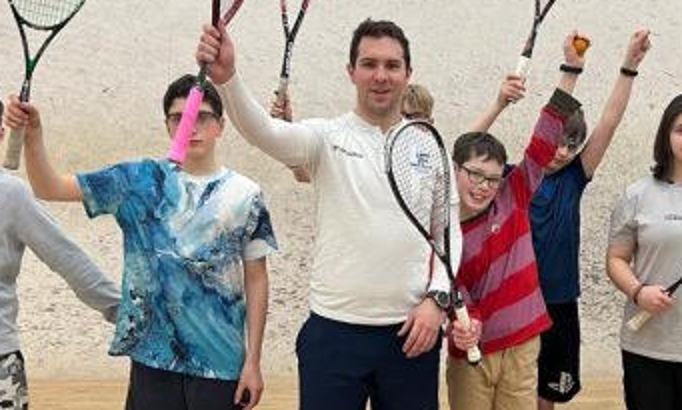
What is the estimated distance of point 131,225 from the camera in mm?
1908

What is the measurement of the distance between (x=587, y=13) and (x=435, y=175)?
99.6 inches

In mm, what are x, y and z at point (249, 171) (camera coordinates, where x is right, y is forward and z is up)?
(-431, 4005, 161)

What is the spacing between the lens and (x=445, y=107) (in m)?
3.91

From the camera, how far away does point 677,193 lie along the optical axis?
1.89 m

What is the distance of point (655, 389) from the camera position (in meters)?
1.90

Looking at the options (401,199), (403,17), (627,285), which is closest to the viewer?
(401,199)

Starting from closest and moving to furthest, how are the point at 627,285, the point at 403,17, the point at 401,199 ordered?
the point at 401,199
the point at 627,285
the point at 403,17

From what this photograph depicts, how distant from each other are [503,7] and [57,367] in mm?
2766

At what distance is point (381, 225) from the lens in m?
1.66

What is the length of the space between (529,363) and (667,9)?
2603 millimetres

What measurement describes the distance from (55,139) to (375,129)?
2763mm

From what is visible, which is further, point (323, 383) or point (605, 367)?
point (605, 367)

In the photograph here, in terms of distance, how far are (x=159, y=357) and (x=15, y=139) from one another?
22.1 inches

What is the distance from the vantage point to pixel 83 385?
402 cm

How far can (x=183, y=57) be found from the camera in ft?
13.1

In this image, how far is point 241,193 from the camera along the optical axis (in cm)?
192

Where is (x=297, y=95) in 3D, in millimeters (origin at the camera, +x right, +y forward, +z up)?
(-201, 3958, 522)

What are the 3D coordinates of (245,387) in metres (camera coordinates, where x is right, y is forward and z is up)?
(-0.21, 1.88, -0.41)

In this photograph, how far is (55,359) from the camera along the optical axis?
4.15 meters

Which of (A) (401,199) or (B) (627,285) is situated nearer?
(A) (401,199)

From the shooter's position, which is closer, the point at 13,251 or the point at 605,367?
the point at 13,251

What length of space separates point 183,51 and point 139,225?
2255mm
